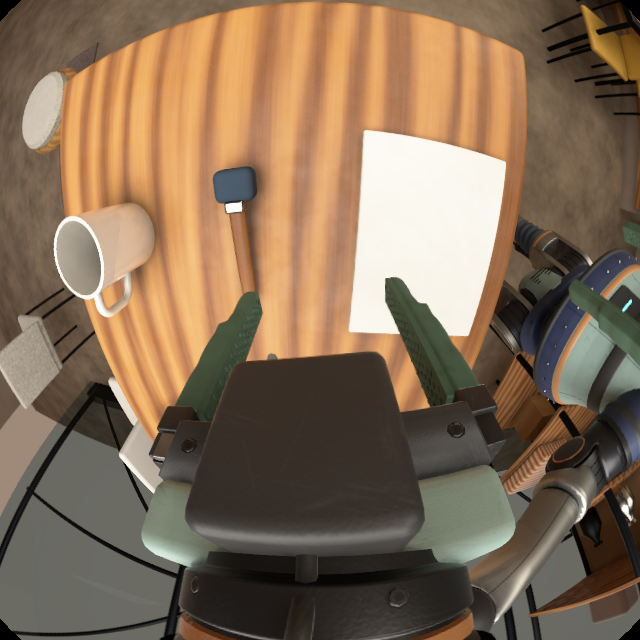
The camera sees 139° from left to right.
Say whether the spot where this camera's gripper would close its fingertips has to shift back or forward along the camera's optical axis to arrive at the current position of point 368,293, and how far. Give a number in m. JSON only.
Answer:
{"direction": "forward", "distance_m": 0.112}

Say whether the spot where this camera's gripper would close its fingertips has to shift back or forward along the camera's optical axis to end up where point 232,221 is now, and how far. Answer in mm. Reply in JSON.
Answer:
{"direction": "forward", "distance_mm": 64}

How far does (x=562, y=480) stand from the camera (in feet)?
0.641

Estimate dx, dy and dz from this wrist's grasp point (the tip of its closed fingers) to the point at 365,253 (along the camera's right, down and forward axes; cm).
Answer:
(4.5, -5.2, 9.1)

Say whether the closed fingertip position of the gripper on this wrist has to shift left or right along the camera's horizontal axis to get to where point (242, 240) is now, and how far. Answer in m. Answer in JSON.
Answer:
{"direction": "left", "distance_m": 0.077}

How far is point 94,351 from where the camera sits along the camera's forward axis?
69.16 inches

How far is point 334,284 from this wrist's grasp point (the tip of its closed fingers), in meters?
0.120

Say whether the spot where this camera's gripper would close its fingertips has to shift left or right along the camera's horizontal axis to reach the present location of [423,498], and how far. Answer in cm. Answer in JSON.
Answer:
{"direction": "right", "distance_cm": 1.9}

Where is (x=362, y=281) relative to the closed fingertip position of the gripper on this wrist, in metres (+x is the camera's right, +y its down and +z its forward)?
(0.043, -0.025, 0.106)

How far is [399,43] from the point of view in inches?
5.88

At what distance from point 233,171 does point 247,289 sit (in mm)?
124

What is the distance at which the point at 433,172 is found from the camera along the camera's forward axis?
213mm

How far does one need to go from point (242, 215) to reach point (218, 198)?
0.095 feet

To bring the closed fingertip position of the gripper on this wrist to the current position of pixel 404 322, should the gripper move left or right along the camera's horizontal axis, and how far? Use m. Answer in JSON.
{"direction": "right", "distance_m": 0.040}

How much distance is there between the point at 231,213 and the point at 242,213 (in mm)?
11

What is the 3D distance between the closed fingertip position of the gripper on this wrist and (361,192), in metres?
0.128

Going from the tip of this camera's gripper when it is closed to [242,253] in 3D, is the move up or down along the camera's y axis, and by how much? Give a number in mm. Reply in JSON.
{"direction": "up", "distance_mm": 51}

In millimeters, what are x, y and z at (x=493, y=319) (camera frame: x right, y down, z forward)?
(472, -1, 612)

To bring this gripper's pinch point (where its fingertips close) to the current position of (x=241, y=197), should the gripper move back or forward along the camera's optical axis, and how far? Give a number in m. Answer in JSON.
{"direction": "forward", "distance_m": 0.049}

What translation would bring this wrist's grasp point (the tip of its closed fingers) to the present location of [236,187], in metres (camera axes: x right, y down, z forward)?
(-0.077, -0.104, 0.043)
